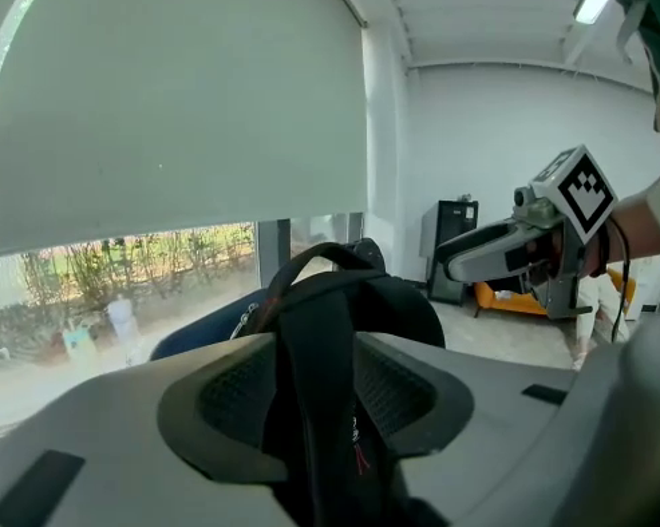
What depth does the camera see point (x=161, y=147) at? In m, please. 0.330
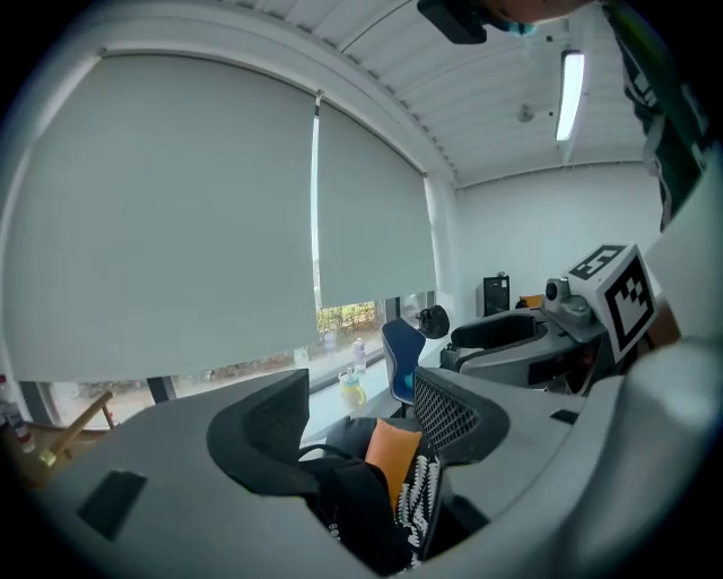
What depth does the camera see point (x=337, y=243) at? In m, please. 1.152
